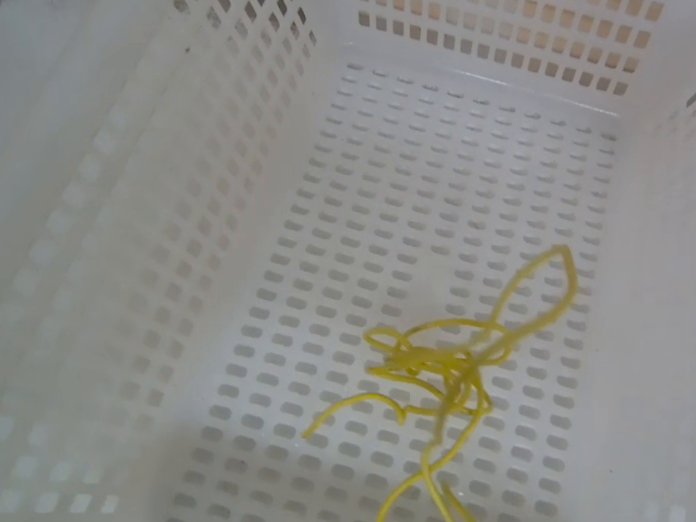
- Does the camera see the spot at (324, 216) at a greater distance than the basket at (4, 255)?
- yes
- Could you check if the spot at (42, 393) is closer to the camera than 400 millimeters?
- yes
- Which of these two is further from the camera: the spot at (191, 197), the spot at (53, 368)?
- the spot at (191, 197)
- What distance separates the spot at (53, 368) from the basket at (4, 255)? (in millimeters)
- 41 millimeters
- What's the distance to the spot at (23, 137) from the camera position? (in millimeters)
- 187 millimeters
